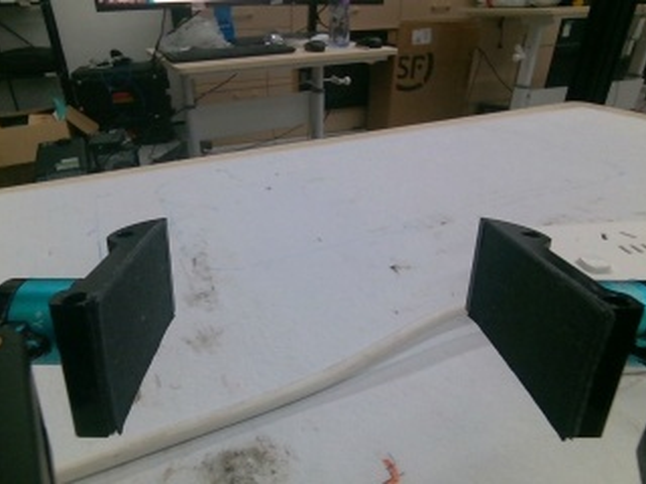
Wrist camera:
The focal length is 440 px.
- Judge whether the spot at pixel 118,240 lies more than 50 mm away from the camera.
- yes
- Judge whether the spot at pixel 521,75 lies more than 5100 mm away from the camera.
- no
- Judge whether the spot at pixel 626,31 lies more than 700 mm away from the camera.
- yes
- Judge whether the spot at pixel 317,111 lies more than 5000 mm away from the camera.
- no
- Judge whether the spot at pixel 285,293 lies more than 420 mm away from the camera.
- no
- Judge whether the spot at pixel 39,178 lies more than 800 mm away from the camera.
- yes
